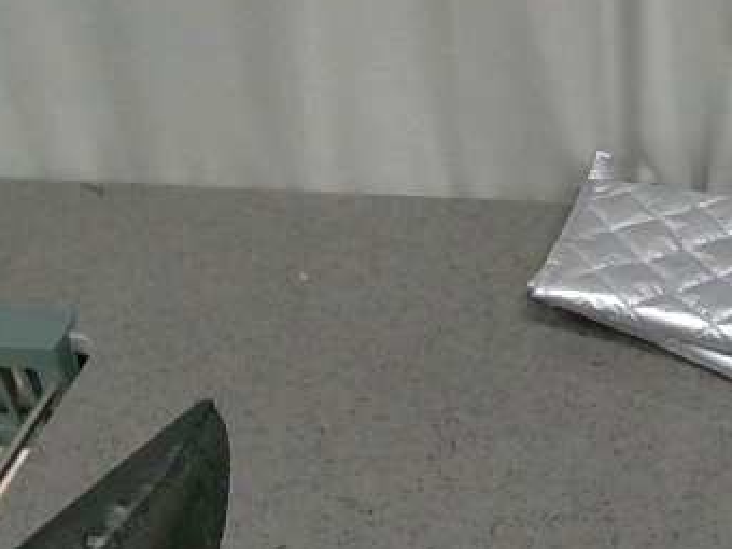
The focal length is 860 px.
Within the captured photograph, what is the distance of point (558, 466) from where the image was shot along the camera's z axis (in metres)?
0.43

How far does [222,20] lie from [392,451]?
336mm

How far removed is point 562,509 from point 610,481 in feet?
0.10

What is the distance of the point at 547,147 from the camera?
619 millimetres

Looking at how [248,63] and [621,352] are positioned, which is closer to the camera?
[621,352]

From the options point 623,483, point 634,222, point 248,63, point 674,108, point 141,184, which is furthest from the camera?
point 141,184

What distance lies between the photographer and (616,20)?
563mm

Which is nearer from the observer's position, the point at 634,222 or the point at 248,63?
the point at 634,222

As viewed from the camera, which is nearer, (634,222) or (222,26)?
(634,222)

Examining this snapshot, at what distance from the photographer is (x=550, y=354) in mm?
501

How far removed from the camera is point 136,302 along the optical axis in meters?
0.57

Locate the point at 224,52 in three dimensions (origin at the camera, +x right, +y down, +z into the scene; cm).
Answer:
(-9.8, -15.8, 62.8)

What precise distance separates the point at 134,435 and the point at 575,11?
380mm

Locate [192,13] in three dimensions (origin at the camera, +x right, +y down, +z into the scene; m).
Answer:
(-0.118, -0.181, 0.617)

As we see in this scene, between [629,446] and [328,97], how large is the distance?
13.22 inches

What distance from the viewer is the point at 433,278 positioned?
57.4 cm

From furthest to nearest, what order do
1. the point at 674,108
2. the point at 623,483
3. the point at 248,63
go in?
the point at 248,63, the point at 674,108, the point at 623,483

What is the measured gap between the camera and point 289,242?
61.8 centimetres

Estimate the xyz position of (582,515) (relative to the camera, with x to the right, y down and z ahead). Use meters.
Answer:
(0.104, 0.116, 0.403)

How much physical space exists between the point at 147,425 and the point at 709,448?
0.30 meters

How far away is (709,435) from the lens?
439 millimetres

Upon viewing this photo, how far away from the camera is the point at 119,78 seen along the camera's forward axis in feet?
2.15

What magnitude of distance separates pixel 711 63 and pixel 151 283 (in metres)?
0.41
